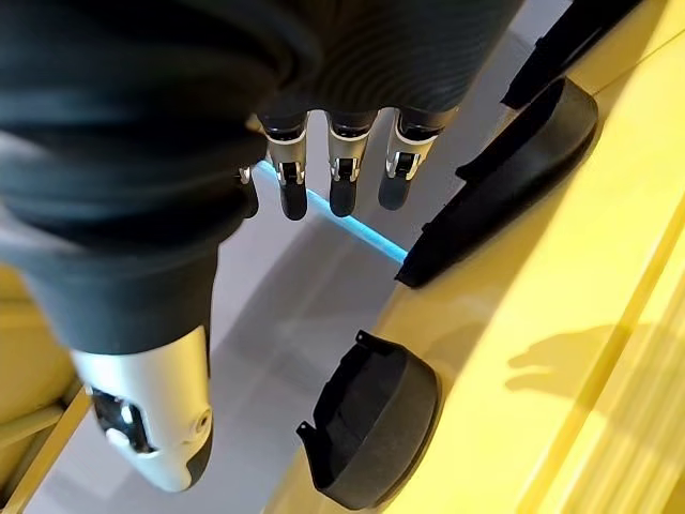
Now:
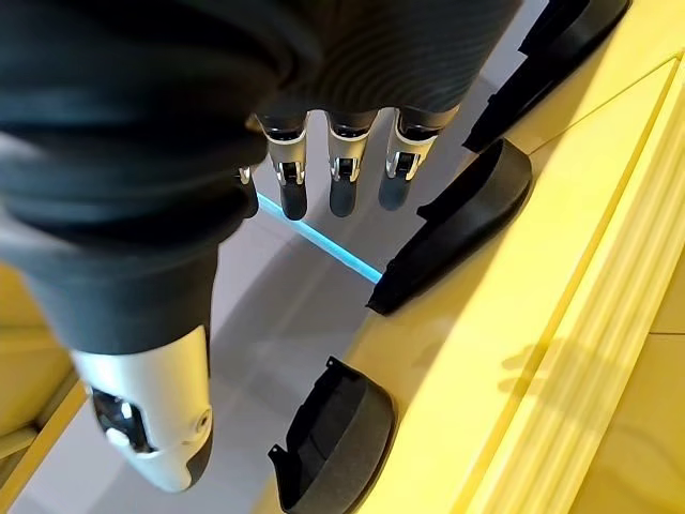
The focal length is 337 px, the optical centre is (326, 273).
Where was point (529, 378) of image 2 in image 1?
[623, 340]
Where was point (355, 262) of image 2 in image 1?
[379, 240]
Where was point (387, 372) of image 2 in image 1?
[425, 345]
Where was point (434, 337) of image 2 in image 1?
[481, 305]
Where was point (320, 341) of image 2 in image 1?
[344, 319]
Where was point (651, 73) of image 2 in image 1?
out of view
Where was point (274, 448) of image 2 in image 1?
[302, 424]
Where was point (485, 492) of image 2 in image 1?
[571, 474]
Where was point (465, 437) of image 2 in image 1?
[536, 411]
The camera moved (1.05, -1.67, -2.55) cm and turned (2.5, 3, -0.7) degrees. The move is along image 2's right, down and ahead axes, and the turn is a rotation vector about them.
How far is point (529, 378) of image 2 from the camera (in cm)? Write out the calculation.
Same point in image 1: (623, 340)
Lens distortion: small
Corrected for the turn = (623, 340) rotated by (-2.5, -3, 0.7) degrees = (595, 356)
Parallax in x = 595 − 529 = 66 px
Pixels from centre = 595 − 326 = 269 px
Depth = (focal length × move right − pixels from centre × move ahead) ÷ parallax = (337 × 1.05 − 269 × (-2.55)) ÷ 66 = (353.85 − (-685.95)) ÷ 66 = 1039.8 ÷ 66 = 15.8 cm
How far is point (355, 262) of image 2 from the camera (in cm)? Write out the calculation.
Same point in image 1: (379, 240)
Lens distortion: small
Corrected for the turn = (379, 240) rotated by (-2.5, -3, 0.7) degrees = (361, 256)
Parallax in x = 361 − 355 = 6 px, too small to triangulate
Depth ≈ 77.3 cm
